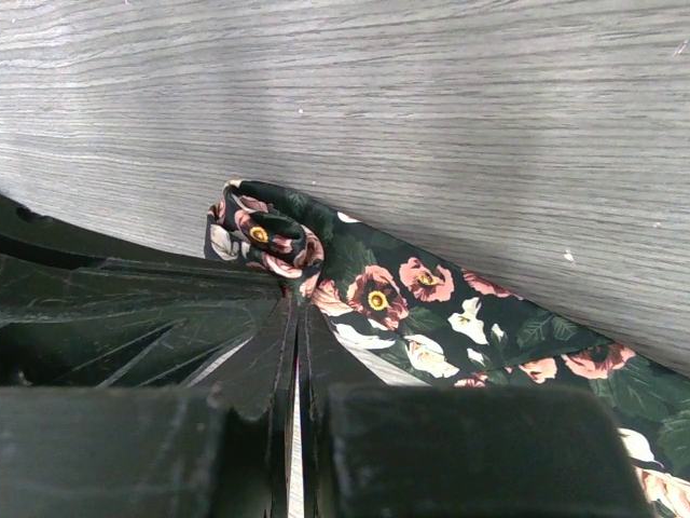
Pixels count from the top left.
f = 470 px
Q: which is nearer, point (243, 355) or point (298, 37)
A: point (243, 355)
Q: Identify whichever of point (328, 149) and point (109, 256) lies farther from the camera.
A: point (328, 149)
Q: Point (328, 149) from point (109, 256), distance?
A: ~82 mm
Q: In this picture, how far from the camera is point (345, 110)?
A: ~158 mm
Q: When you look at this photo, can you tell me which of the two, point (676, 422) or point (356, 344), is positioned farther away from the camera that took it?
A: point (356, 344)
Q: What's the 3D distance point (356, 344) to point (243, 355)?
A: ~92 mm
